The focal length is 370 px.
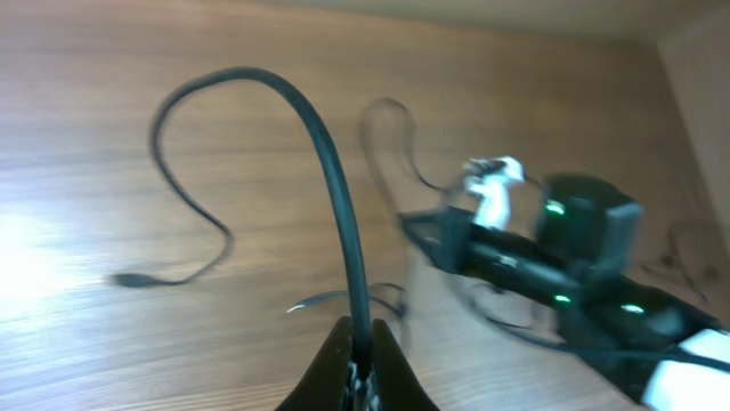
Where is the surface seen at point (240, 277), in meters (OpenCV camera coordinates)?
(-0.148, 0.084, 0.434)

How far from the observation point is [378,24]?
1.924 ft

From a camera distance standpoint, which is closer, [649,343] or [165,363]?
[649,343]

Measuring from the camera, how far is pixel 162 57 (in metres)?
0.47

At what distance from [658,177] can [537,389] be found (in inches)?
18.65

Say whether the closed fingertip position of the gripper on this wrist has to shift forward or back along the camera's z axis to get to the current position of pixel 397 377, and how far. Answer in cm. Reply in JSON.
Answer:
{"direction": "back", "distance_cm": 3.2}

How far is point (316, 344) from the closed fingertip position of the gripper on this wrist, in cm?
37.3

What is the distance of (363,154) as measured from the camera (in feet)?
1.71

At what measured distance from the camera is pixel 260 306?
1.420 ft

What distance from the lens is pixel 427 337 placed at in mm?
481

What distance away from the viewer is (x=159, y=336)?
15.55 inches

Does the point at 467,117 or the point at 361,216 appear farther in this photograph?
the point at 467,117

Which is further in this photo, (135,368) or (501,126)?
(501,126)

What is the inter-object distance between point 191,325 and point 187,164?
0.619 ft

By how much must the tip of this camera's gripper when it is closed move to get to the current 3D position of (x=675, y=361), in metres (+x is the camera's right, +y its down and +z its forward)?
(0.203, 0.068, 0.144)

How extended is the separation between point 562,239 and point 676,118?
68.1 centimetres

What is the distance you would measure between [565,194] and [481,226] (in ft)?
0.32

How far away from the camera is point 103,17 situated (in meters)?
0.46

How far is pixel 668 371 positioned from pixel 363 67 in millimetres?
491

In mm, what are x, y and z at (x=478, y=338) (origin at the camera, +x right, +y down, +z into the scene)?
(153, 179, 502)

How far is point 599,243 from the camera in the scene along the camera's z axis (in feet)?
0.94

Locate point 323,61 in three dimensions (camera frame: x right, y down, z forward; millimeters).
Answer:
(-63, -212, 540)

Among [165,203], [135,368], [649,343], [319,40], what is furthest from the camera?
[319,40]

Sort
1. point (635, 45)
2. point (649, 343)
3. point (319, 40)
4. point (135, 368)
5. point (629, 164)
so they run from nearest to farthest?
point (649, 343) < point (135, 368) < point (319, 40) < point (629, 164) < point (635, 45)

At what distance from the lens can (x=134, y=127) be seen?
1.448 ft

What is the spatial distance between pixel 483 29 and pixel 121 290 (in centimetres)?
67.1

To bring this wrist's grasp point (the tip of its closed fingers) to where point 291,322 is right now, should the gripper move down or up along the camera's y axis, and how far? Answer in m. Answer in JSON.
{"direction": "down", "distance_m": 0.104}
